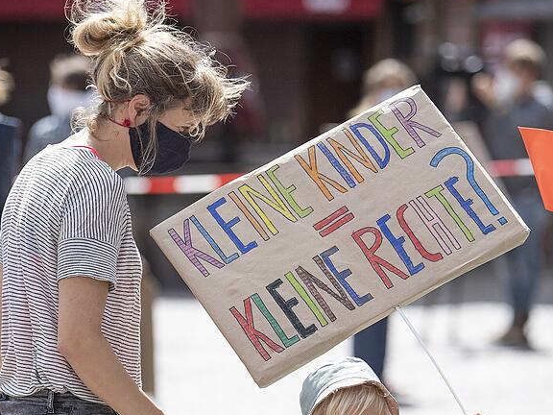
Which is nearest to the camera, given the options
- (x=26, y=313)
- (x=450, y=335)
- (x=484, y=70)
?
(x=26, y=313)

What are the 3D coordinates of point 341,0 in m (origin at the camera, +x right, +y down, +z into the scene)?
(0.76, -2.43, 31.00)

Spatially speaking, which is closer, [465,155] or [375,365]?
[465,155]

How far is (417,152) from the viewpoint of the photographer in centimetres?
600

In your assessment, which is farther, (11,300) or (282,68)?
(282,68)

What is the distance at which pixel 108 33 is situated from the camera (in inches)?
215

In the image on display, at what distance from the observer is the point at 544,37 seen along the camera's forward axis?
99.5ft

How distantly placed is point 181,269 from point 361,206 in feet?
1.51

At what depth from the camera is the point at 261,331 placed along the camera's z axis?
18.8 ft

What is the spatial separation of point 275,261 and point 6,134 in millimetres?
3427

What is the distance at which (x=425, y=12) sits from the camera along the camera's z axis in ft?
101

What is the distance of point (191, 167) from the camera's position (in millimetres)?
26135

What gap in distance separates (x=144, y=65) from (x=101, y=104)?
0.64ft

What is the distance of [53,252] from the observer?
5.23m

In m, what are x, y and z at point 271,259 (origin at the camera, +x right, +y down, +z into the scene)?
(-0.01, 0.11, 5.80)

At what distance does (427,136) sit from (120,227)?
1031 mm

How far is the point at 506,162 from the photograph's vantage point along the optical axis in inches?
733

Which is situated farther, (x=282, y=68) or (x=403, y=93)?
(x=282, y=68)

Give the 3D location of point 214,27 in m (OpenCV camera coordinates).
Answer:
(-0.56, -1.63, 24.00)

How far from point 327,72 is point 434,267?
94.2ft

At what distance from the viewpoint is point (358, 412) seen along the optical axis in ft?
21.0

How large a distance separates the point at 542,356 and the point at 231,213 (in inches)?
437

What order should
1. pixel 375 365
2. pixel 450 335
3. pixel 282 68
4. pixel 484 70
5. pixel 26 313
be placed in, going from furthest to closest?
pixel 282 68 > pixel 484 70 > pixel 450 335 > pixel 375 365 > pixel 26 313
